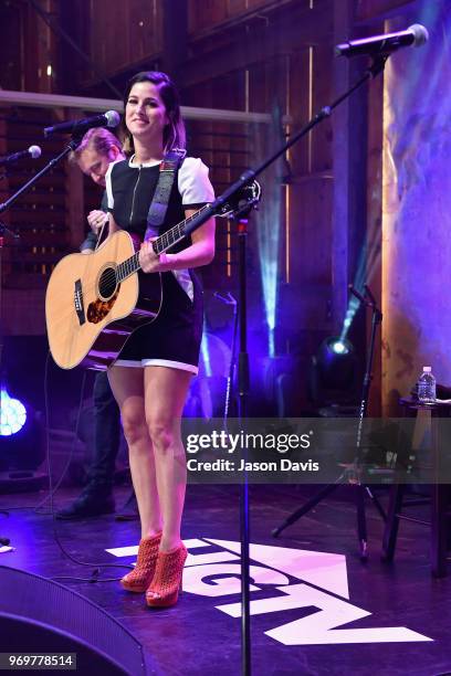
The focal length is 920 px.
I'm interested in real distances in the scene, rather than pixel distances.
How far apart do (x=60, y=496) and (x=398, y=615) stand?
276 centimetres

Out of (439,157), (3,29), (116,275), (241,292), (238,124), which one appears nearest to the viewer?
(241,292)

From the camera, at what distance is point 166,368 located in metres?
3.19

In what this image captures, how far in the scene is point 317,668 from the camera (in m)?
2.71

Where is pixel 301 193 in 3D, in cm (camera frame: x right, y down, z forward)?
(60, -114, 727)

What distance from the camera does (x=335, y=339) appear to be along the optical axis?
231 inches

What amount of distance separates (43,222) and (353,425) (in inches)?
166

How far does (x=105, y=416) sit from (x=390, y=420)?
197 cm

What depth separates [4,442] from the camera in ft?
18.7

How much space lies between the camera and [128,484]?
19.0ft

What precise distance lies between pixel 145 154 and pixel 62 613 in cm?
187

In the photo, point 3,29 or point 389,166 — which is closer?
point 389,166

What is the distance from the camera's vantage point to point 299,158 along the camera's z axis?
734 centimetres

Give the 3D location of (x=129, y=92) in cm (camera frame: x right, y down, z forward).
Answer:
(-33, -86, 323)

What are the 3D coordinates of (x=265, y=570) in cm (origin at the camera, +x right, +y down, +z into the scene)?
(17, 95, 378)

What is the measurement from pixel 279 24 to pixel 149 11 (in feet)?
6.82

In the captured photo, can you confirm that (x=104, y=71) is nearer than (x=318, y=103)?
No

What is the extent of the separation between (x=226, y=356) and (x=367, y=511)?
203 cm

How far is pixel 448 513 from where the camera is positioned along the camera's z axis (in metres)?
3.79

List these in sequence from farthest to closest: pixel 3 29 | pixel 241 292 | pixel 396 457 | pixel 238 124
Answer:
1. pixel 3 29
2. pixel 238 124
3. pixel 396 457
4. pixel 241 292

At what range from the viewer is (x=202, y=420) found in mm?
6406

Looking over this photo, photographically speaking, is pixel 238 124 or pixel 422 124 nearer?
pixel 422 124

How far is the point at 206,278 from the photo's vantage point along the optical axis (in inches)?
331
